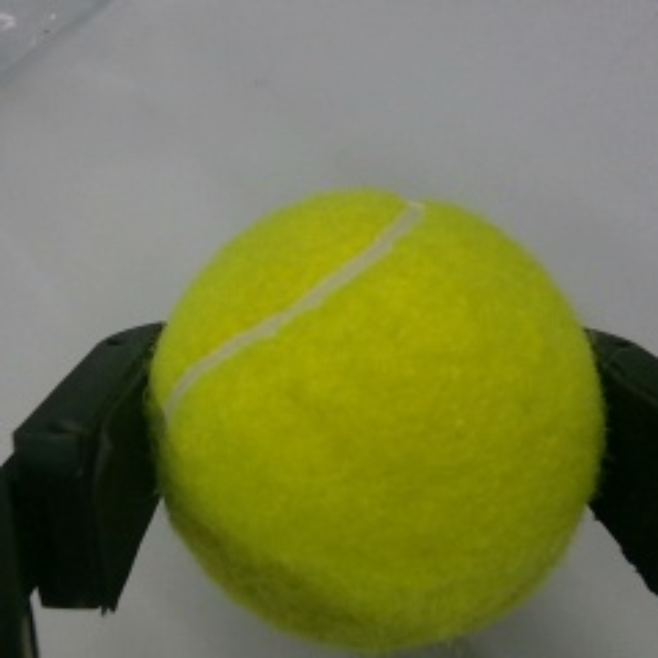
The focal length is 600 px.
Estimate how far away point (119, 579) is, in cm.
7.4
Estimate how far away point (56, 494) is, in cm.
6.7
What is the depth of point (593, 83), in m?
0.178
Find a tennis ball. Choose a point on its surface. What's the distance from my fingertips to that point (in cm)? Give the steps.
Where the fingertips would meet: pixel (358, 363), depth: about 11.2 cm
Tennis ball: pixel (374, 404), depth: about 6.7 cm
Ahead = object depth - fingertip depth = 6.7 - 11.2 = -4.5 cm
Right of the fingertips: about -0.2 cm
Down from the fingertips: about 0.2 cm
Total distance = sqrt(ahead^2 + right^2 + down^2) = sqrt((-4.5)^2 + (-0.2)^2 + 0.2^2) = 4.5 cm
